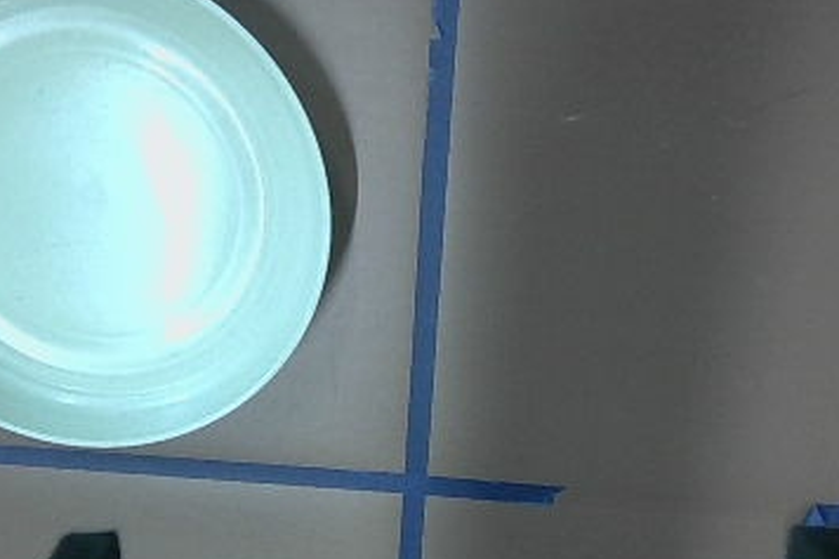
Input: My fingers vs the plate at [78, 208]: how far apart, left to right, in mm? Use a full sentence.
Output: To line the gripper up with the plate at [78, 208], it needs to move 135 mm left.
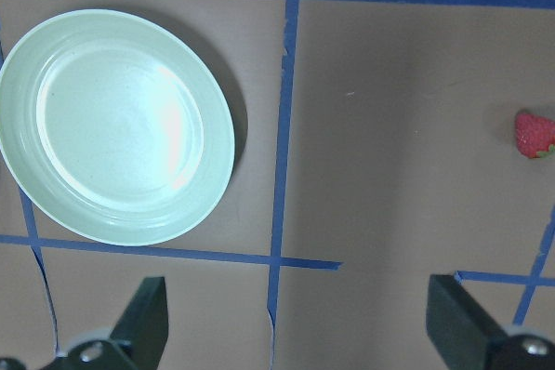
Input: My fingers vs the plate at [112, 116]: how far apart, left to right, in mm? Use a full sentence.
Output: To line the gripper up with the plate at [112, 116], it needs to move 144 mm left.
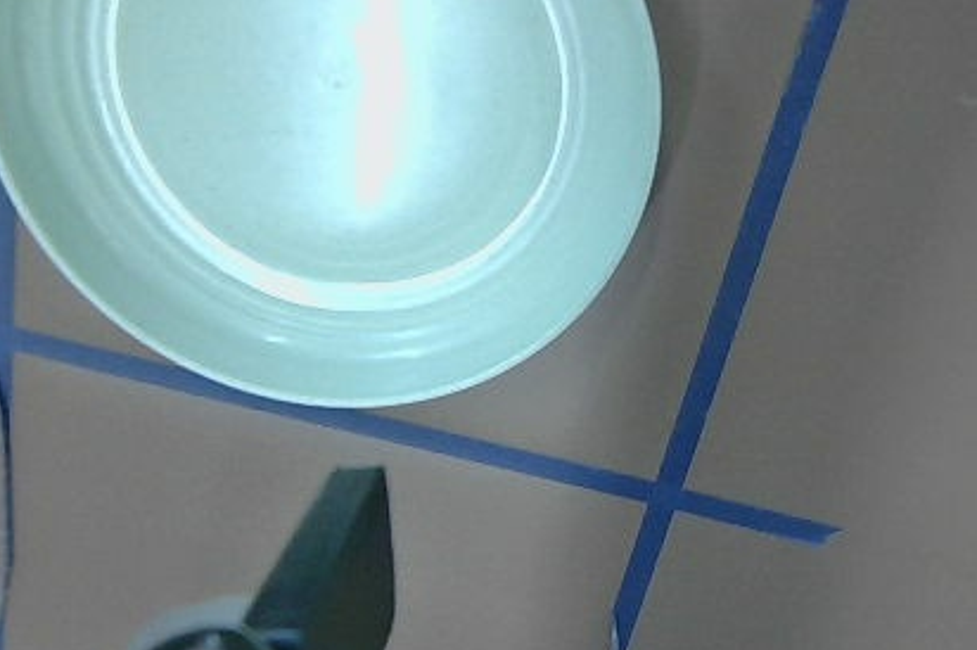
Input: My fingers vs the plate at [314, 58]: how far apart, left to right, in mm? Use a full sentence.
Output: To line the gripper up with the plate at [314, 58], it needs to move 113 mm left.
